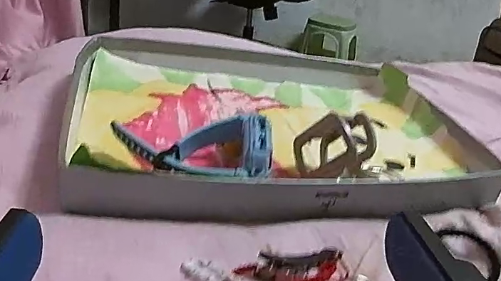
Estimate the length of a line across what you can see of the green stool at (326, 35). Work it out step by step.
True size ≈ 28.0 cm
Edges: (302, 32), (357, 39)
Apparent size = √((357 - 302)² + (39 - 32)²) = 55 px
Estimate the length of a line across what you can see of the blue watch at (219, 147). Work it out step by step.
True size ≈ 9.1 cm
Edges: (132, 152), (271, 145)
Apparent size = √((271 - 132)² + (152 - 145)²) = 139 px
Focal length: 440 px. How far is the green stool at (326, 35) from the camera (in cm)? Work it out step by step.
Distance = focal length · true size / apparent size = 440 · 28.0 / 55 = 224.0 cm
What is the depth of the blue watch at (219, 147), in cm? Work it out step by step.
Distance = focal length · true size / apparent size = 440 · 9.1 / 139 = 28.8 cm
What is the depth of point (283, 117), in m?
0.409
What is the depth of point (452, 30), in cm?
244.9
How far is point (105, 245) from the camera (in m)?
0.213
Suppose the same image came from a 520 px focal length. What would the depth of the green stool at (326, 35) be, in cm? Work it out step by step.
Distance = focal length · true size / apparent size = 520 · 28.0 / 55 = 264.7 cm
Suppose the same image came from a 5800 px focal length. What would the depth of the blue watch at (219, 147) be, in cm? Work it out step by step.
Distance = focal length · true size / apparent size = 5800 · 9.1 / 139 = 379.7 cm
